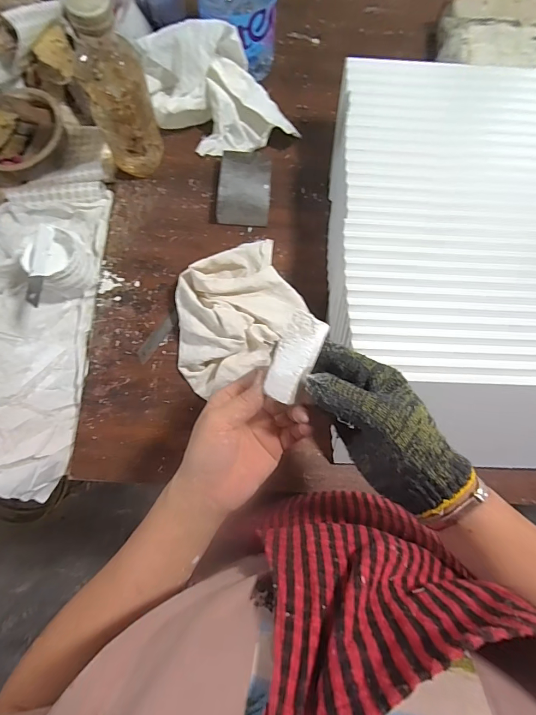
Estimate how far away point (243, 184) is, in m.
0.503
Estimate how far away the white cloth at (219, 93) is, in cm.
51.0
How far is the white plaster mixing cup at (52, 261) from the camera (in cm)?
47.3
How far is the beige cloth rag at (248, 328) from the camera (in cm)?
46.4
